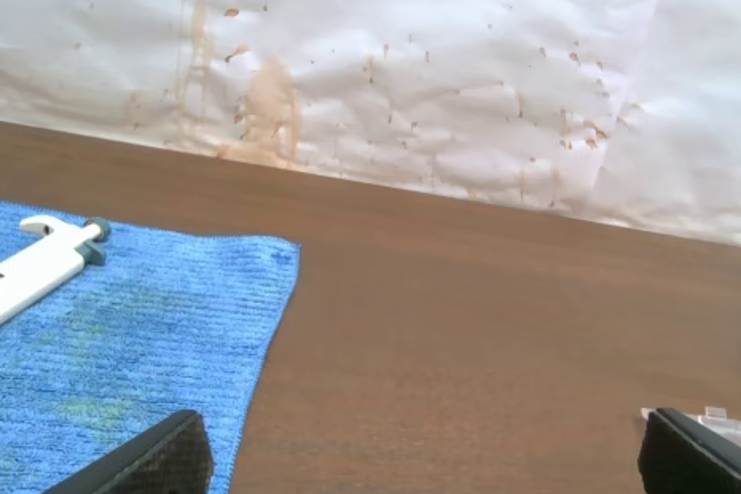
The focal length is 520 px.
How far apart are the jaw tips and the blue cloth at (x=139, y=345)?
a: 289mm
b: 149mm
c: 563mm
a
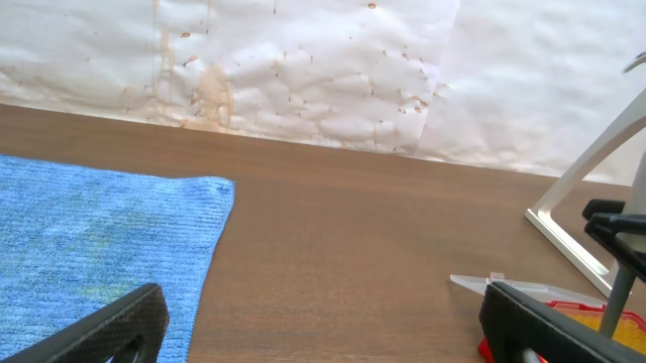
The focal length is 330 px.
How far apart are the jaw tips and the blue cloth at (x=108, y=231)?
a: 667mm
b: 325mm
b
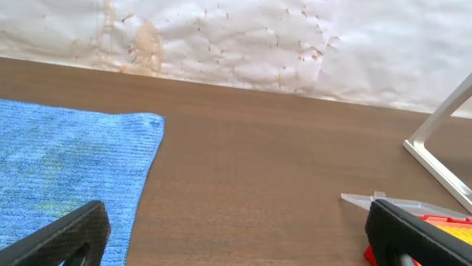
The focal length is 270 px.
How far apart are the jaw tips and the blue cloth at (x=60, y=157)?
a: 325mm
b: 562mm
a
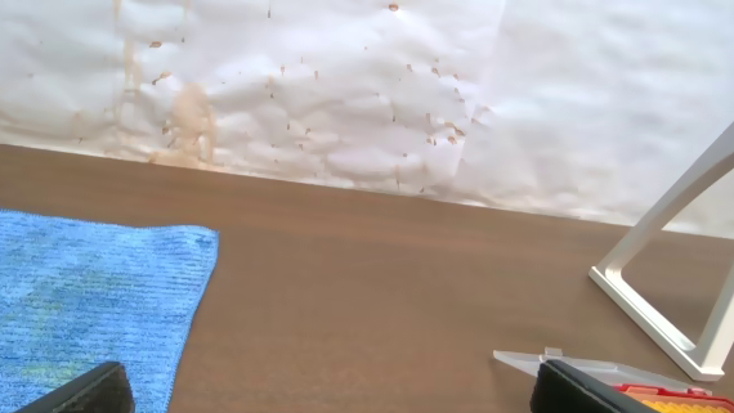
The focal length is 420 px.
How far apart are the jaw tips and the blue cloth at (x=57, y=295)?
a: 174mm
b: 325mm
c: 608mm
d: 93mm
b
